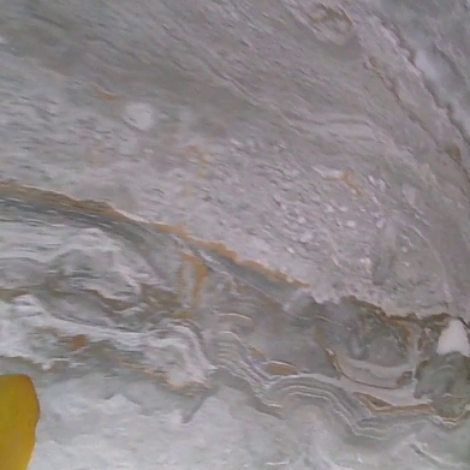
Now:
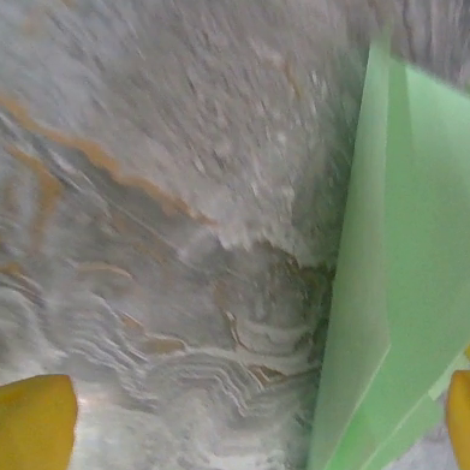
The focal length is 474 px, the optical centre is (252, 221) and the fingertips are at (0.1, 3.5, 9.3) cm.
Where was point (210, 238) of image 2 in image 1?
[306, 296]
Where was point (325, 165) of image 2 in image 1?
[395, 237]
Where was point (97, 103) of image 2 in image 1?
[221, 222]
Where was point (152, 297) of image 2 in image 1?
[268, 335]
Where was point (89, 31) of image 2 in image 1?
[213, 187]
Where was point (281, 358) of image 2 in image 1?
[385, 390]
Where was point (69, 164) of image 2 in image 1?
[209, 256]
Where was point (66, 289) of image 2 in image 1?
[214, 327]
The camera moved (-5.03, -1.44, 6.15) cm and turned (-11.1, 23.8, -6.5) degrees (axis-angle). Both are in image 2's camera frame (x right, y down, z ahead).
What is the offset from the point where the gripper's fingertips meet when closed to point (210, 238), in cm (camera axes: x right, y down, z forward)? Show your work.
Same point in image 1: (306, 296)
Lens distortion: small
Without the rotation = (306, 296) rotated by (11.1, -23.8, 6.5) degrees = (101, 198)
Shift in x = 101 - 210 = -109 px
Pixels from centre = 101 - 252 = -151 px
Depth = (focal length · move right - pixels from centre · move ahead) / shift = (474 · (-5.03) - (-151) · 6.15) / (-109) = (-2384.22 - (-928.65)) / (-109) = -1455.57 / (-109) = 13.4 cm
Right of the camera = (x - centre x) · depth / focal length = (210 - 252) · 13.4 / 474 = -1.2 cm
Down from the camera = (y - centre y) · depth / focal length = (238 - 221) · 13.4 / 474 = 0.5 cm
Offset = (right, down, depth) - fingertips = (-1.2, 0.5, 13.4) - (0.1, 3.5, 9.3) = (-1.3, -3.0, 4.1) cm
Is that point where the fingertips would close? no
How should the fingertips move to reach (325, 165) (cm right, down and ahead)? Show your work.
Same point in image 1: (395, 237)
Lens distortion: small
Without the rotation = (395, 237) rotated by (11.1, -23.8, 6.5) degrees = (197, 149)
Shift in x = 197 - 325 = -128 px
Pixels from centre = 197 - 252 = -55 px
Depth = (focal length · move right - pixels from centre · move ahead) / shift = (474 · (-5.03) - (-55) · 6.15) / (-128) = (-2384.22 - (-338.25)) / (-128) = -2045.97 / (-128) = 16.0 cm
Right of the camera = (x - centre x) · depth / focal length = (325 - 252) · 16.0 / 474 = 2.5 cm
Down from the camera = (y - centre y) · depth / focal length = (165 - 221) · 16.0 / 474 = -1.9 cm
Offset = (right, down, depth) - fingertips = (2.5, -1.9, 16.0) - (0.1, 3.5, 9.3) = (2.4, -5.4, 6.7) cm
Is that point where the fingertips would close? no
